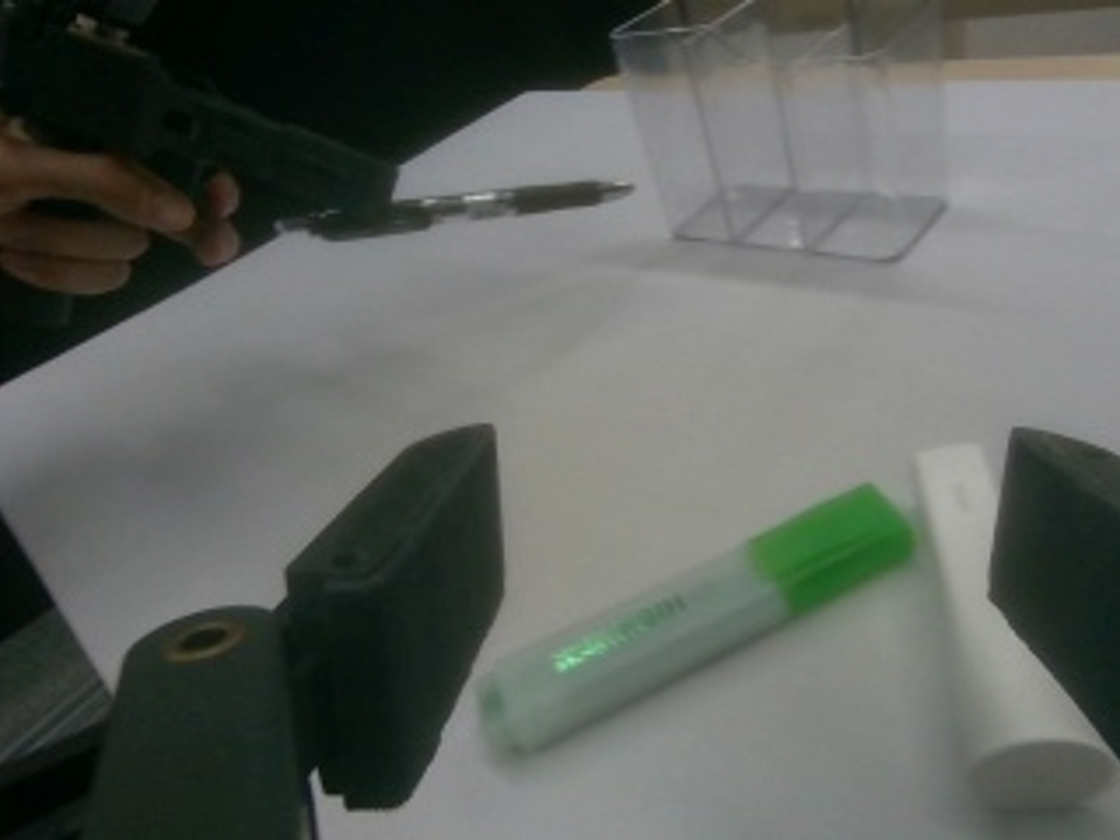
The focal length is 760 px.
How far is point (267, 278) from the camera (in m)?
0.502
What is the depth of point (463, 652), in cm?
8.3
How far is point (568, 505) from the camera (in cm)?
26.0
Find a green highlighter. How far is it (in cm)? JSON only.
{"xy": [698, 614], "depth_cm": 19.4}
